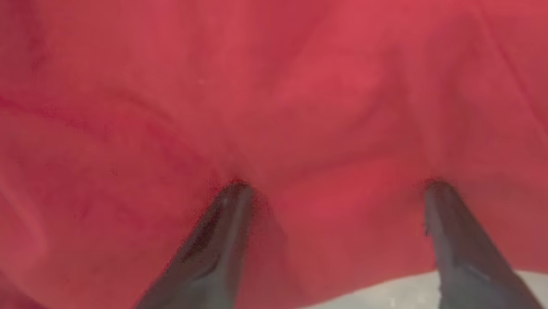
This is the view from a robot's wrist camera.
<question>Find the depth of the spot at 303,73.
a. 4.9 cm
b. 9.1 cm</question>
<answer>b</answer>
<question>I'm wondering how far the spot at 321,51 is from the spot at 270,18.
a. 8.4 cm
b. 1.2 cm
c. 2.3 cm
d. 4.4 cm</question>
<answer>b</answer>
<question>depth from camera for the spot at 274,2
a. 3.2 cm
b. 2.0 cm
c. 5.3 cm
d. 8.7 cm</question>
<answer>d</answer>
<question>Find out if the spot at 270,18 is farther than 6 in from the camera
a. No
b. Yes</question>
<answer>a</answer>
